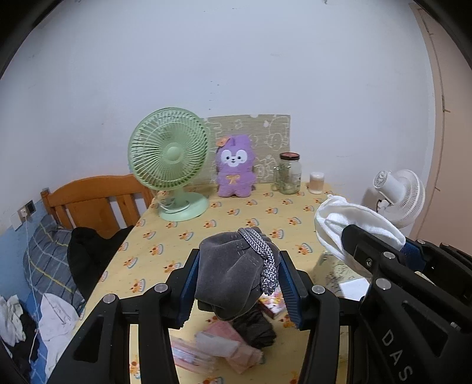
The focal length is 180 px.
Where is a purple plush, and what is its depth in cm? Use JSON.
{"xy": [236, 171], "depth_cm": 61.3}
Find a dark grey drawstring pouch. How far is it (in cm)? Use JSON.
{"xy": [232, 274], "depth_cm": 9.0}
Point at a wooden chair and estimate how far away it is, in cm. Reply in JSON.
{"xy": [91, 200], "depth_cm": 72.0}
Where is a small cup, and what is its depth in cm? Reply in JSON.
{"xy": [316, 178], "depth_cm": 61.2}
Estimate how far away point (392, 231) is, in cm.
8.7
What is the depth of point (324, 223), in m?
0.114
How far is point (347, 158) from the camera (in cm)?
70.2
